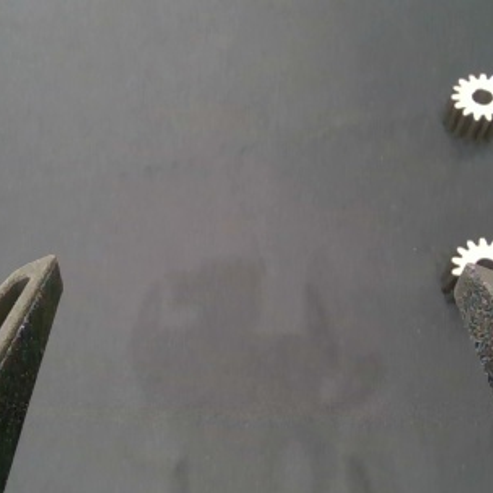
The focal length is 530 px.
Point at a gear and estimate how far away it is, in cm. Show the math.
Position in the image: (480, 99)
Opposite edges: (467, 137), (491, 77)
Size in the image = √((491 − 467)² + (137 − 77)²) = 65 px
Physical size ≈ 4.5 cm
Distance from the camera = focal length × physical size ÷ size in the image = 530 × 4.5 ÷ 65 = 36.7 cm
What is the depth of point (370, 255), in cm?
36.1
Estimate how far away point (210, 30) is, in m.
0.453
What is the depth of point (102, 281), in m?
0.372
